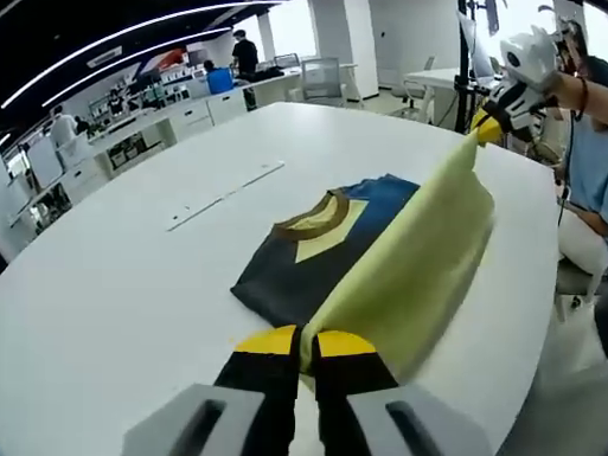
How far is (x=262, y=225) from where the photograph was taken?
401 mm

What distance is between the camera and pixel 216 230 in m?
0.411

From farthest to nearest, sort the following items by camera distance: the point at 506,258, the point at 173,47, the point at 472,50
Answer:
1. the point at 173,47
2. the point at 472,50
3. the point at 506,258

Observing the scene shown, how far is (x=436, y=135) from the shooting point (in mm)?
584

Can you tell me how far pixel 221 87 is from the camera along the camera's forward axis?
2.193 meters

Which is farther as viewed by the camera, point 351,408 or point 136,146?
point 136,146

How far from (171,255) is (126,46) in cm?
634.7

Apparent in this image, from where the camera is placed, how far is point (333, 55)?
11.823ft

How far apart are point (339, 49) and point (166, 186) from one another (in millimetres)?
4213

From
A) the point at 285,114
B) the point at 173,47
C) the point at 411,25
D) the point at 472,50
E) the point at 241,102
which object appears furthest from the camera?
the point at 173,47

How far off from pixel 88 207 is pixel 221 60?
245.39 inches

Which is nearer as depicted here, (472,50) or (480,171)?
(480,171)

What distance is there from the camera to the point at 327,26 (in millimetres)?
3272

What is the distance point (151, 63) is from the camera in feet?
13.616

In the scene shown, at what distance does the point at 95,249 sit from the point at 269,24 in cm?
613.7

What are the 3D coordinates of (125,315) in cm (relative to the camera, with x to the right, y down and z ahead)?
(-27.2, 13.5, 29.3)

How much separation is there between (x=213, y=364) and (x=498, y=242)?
40.8 cm

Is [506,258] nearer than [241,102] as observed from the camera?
Yes

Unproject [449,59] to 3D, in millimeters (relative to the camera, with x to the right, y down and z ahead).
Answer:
(2563, -2927, 3083)

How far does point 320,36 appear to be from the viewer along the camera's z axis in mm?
3494

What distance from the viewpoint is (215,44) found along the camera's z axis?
4.804m

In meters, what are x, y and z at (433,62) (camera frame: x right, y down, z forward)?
(1.564, -1.988, 2.228)

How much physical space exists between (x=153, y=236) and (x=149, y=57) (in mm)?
6397
